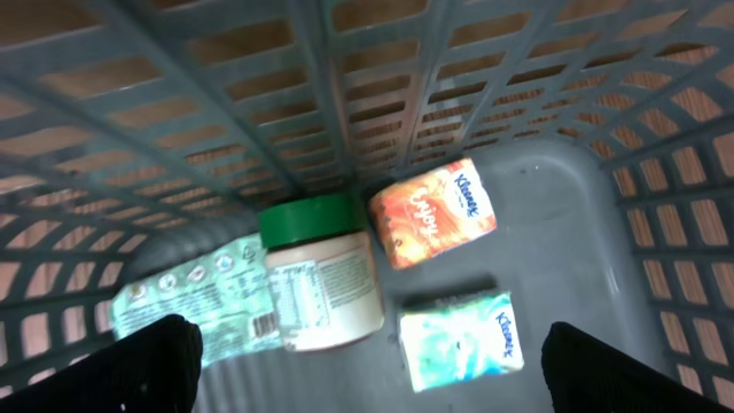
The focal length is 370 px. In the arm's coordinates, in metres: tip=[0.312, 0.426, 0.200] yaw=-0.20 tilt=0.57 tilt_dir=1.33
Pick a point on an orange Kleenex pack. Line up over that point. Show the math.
Orange Kleenex pack: at (434, 212)
Spot straight below the gripper: (361, 291)
Gap right in the picture ≈ 0.049 m
Gap up in the picture ≈ 0.049 m
Picture right, in the arm's axes = (cos(yaw), sin(yaw)) = (cos(-0.20), sin(-0.20)) = (0.980, -0.199)
Picture up, in the arm's axes = (-sin(yaw), cos(yaw)) = (0.199, 0.980)
Move = gap right × picture right + gap up × picture up = 0.049 × (0.980, -0.199) + 0.049 × (0.199, 0.980) = (0.058, 0.038) m
Goal = tip + move = (0.312, 0.426) + (0.058, 0.038) = (0.370, 0.464) m
Distance to move = √(0.058² + 0.038²) = 0.069 m
Lined up already (within 0.02 m)? 0.069 ≥ 0.02, so no
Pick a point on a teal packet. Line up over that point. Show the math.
Teal packet: at (460, 340)
Spot straight below the gripper: (361, 291)
Gap right in the picture ≈ 0.065 m
Gap up in the picture ≈ -0.034 m
Picture right, in the arm's axes = (cos(yaw), sin(yaw)) = (cos(-0.20), sin(-0.20)) = (0.980, -0.199)
Picture up, in the arm's axes = (-sin(yaw), cos(yaw)) = (0.199, 0.980)
Move = gap right × picture right + gap up × picture up = 0.065 × (0.980, -0.199) + (-0.034) × (0.199, 0.980) = (0.057, -0.046) m
Goal = tip + move = (0.312, 0.426) + (0.057, -0.046) = (0.369, 0.380) m
Distance to move = √(0.057² + (-0.046)²) = 0.073 m
Lined up already (within 0.02 m)? 0.073 ≥ 0.02, so no
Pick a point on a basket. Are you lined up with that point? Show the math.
Basket: at (197, 110)
Spot straight below the gripper: (361, 291)
Gap right in the picture ≈ -0.056 m
Gap up in the picture ≈ 0.068 m
Picture right, in the arm's axes = (cos(yaw), sin(yaw)) = (cos(-0.20), sin(-0.20)) = (0.980, -0.199)
Picture up, in the arm's axes = (-sin(yaw), cos(yaw)) = (0.199, 0.980)
Move = gap right × picture right + gap up × picture up = -0.056 × (0.980, -0.199) + 0.068 × (0.199, 0.980) = (-0.041, 0.078) m
Goal = tip + move = (0.312, 0.426) + (-0.041, 0.078) = (0.271, 0.504) m
Distance to move = √((-0.041)² + 0.078²) = 0.088 m
Lined up (within 0.02 m)? 0.088 ≥ 0.02, so no
